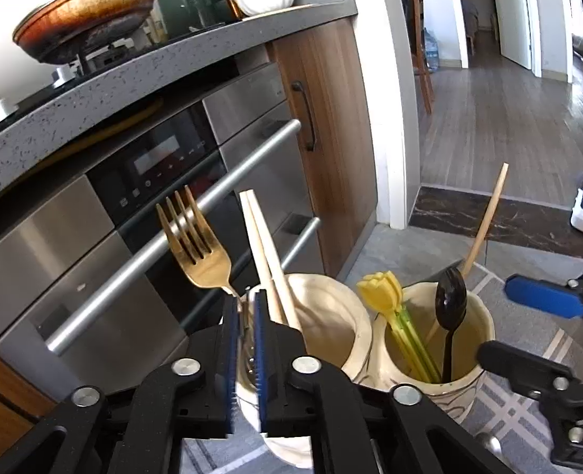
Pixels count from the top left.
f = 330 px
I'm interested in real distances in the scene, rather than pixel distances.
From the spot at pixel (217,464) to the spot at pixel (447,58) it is 3.60m.
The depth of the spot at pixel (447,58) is 2.70m.
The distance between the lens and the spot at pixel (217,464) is 0.23m.
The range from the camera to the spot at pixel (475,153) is 1.45m.
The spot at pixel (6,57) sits 0.47m from the camera.
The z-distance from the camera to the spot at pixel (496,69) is 2.54m.
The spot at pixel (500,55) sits 2.97m from the camera.
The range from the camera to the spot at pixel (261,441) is 0.25m.
